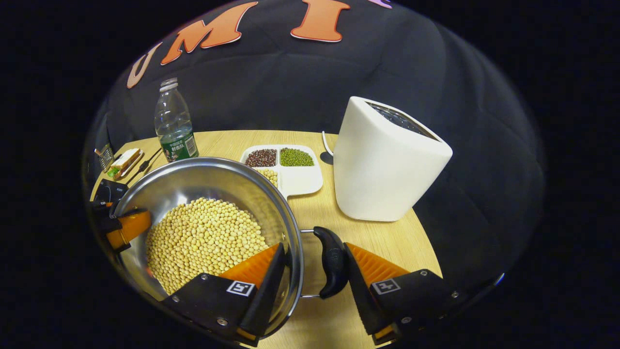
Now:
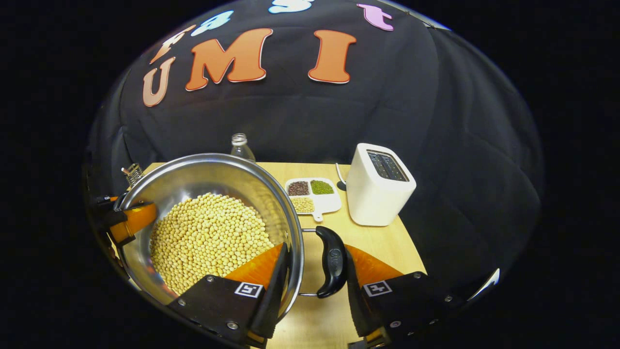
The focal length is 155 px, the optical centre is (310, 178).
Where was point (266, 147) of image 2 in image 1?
[237, 112]
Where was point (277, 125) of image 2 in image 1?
[251, 88]
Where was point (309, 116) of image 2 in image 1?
[291, 76]
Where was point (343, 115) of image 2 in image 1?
[333, 76]
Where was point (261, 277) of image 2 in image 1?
on the gripper
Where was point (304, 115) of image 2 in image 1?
[285, 75]
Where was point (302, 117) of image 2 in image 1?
[282, 77]
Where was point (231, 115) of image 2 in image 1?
[199, 82]
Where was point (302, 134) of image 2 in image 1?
[282, 98]
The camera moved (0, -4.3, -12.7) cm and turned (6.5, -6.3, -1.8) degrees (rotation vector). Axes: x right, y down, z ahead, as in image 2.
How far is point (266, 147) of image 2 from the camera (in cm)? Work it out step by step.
In image 1: (237, 112)
Lens distortion: too large to triangulate
Depth by eye ~ 61.9 cm
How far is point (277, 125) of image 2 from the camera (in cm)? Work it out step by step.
In image 1: (251, 88)
Lens distortion: too large to triangulate
Depth by eye ~ 55.7 cm
